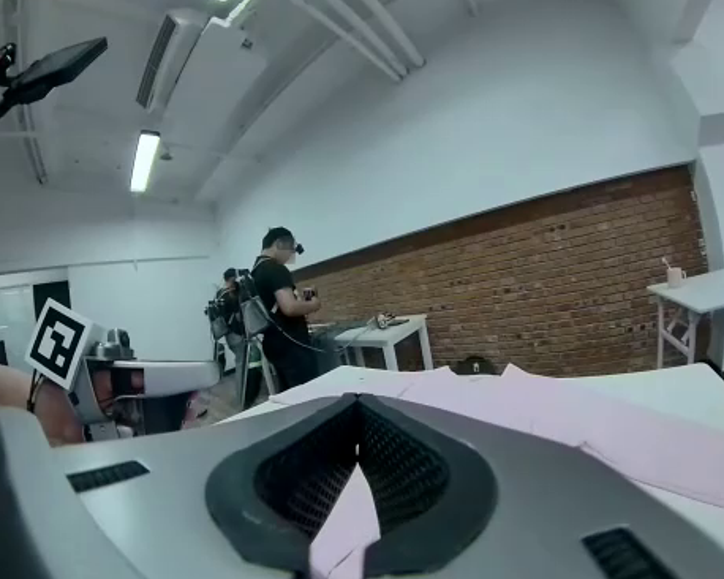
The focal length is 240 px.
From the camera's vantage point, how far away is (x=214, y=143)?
7.937 feet

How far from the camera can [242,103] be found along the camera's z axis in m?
1.946

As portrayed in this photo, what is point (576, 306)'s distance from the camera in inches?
54.45

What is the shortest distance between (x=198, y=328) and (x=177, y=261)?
1.096 m

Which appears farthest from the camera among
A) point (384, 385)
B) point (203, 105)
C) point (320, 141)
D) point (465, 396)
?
point (320, 141)

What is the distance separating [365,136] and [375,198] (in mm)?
621

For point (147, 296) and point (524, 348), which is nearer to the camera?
point (524, 348)

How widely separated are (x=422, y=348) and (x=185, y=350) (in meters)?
3.411

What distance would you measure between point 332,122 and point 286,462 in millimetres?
2786

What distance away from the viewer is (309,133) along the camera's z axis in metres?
2.369

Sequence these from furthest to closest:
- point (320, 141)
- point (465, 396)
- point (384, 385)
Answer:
point (320, 141), point (384, 385), point (465, 396)

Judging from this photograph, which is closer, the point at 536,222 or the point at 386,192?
the point at 536,222

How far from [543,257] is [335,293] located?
77.51 inches

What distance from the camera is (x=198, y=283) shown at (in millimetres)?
3390

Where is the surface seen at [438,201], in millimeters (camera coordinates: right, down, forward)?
(610, -694, 1761)

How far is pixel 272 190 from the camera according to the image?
9.355ft

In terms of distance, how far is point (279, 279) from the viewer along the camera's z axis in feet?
4.759

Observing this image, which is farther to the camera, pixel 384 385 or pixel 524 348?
pixel 524 348

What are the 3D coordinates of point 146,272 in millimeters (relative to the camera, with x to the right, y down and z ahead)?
(-3156, -215, 2758)

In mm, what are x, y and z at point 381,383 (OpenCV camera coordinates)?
(70, 334, 812)

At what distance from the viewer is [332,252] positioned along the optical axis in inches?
95.20

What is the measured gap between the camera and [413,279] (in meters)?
2.085

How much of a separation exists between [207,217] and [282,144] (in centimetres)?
201.6
